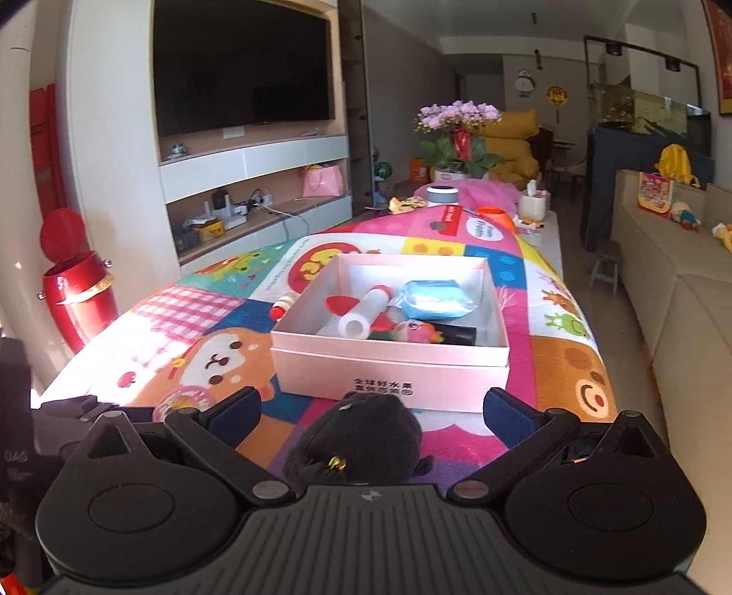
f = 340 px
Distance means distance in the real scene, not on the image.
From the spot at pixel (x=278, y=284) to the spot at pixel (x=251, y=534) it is 0.49 meters.
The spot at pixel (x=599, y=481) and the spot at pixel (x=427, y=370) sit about 0.21 meters from each other.
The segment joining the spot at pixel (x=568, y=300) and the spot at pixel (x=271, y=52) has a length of 2.36 meters.
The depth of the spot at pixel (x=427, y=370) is 0.26 meters.
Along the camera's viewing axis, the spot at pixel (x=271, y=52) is 1.75 meters out.
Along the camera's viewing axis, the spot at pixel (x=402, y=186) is 3.91 meters out.
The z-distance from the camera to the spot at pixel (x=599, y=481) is 0.05 meters.
